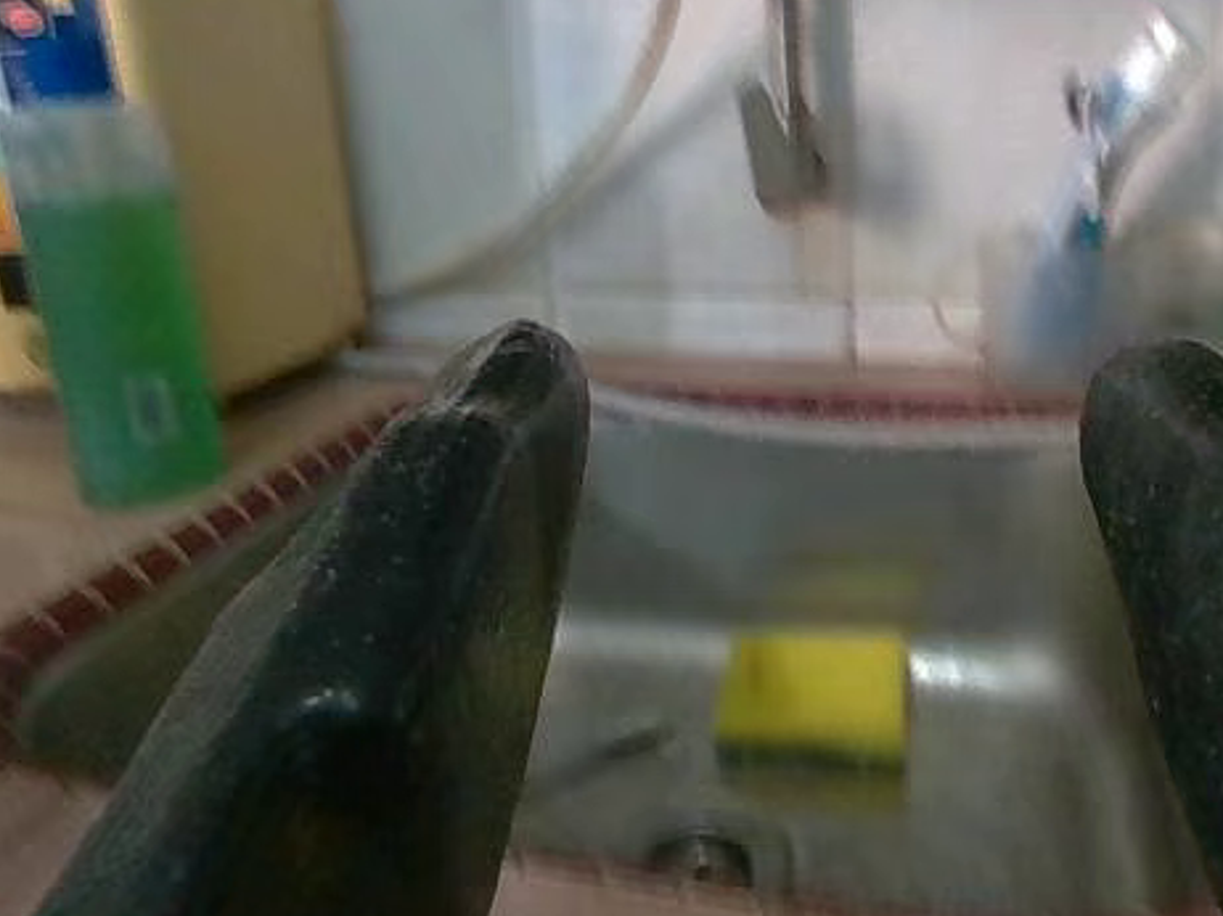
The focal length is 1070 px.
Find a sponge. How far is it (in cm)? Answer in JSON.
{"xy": [808, 694], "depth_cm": 54.0}
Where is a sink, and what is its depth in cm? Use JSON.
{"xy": [689, 721], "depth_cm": 56.2}
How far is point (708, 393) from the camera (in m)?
0.592
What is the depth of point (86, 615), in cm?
38.6
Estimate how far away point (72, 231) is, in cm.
43.0
